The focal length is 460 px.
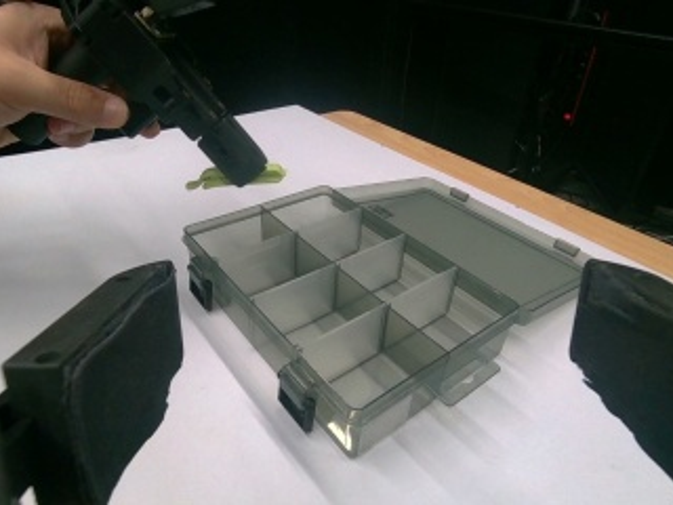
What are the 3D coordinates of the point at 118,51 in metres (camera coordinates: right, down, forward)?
(-0.111, -0.102, 0.231)

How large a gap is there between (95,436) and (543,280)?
0.346 metres

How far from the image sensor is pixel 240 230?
1.155 ft

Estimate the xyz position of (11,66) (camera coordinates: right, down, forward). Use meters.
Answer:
(-0.166, -0.095, 0.232)

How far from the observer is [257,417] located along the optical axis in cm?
24.6

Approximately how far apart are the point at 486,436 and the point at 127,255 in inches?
11.56

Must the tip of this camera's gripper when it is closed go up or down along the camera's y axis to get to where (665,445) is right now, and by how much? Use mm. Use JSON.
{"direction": "down", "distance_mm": 22}

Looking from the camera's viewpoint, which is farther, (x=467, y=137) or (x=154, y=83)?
(x=467, y=137)

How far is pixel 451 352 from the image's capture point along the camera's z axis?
0.233 metres

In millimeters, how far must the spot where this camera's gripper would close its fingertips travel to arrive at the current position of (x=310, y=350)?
136

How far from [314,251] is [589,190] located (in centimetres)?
182.9

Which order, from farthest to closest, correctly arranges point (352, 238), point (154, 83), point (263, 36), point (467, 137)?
1. point (467, 137)
2. point (263, 36)
3. point (352, 238)
4. point (154, 83)

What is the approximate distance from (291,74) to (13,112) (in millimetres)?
1129

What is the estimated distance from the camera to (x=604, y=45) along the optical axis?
1033 mm

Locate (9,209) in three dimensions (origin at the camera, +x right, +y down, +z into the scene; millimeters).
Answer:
(-302, -40, 417)

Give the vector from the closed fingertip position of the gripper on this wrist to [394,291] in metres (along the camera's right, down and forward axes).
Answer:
(0.034, 0.020, 0.225)

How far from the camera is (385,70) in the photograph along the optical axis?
156.5 centimetres

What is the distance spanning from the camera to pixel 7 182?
461 millimetres

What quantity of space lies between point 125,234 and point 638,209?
176.1 centimetres

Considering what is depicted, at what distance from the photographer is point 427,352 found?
248 millimetres

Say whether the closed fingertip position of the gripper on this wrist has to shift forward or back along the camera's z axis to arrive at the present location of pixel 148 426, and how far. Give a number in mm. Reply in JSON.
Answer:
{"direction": "back", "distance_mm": 33}

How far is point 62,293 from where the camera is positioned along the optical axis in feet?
1.062

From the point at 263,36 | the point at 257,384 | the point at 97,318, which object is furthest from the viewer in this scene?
the point at 263,36

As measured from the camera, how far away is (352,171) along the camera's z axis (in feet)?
1.700

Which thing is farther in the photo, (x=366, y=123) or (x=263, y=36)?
(x=263, y=36)

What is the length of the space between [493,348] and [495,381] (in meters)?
0.026

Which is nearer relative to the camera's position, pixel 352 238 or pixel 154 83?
pixel 154 83
